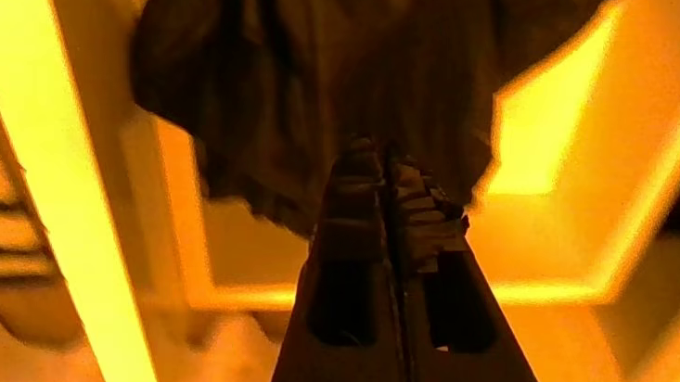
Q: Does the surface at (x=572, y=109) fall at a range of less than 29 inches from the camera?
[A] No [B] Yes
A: [B] Yes
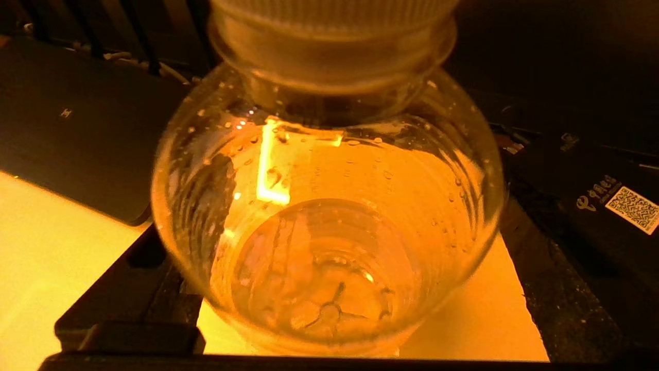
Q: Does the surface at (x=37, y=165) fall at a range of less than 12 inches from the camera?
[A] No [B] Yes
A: [B] Yes
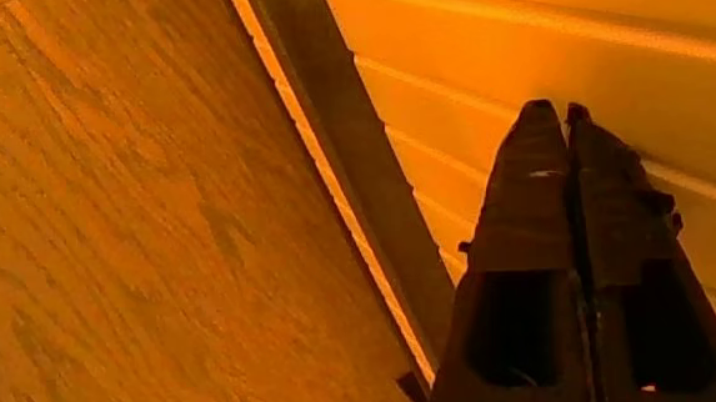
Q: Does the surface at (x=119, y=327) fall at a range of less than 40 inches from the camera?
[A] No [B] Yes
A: [B] Yes
